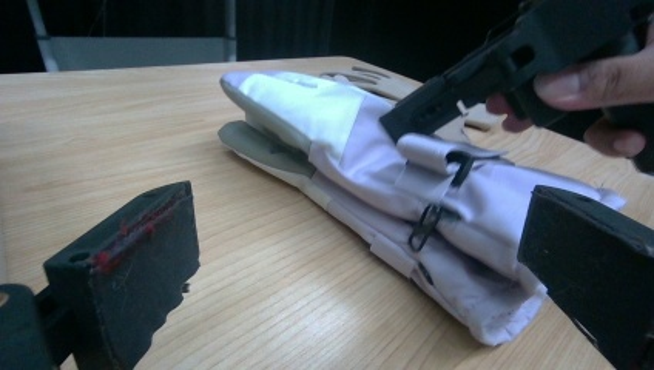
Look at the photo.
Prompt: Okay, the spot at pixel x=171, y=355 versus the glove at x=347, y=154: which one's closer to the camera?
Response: the spot at pixel x=171, y=355

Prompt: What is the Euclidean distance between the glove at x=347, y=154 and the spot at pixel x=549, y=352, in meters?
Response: 0.139 m

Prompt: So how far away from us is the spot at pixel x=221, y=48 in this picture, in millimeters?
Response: 1702 mm

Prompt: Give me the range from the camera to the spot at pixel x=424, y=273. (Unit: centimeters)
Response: 17.1 cm

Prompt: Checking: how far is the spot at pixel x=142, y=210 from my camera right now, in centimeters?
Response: 7.4 cm

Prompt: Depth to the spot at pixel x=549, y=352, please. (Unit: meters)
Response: 0.158 m

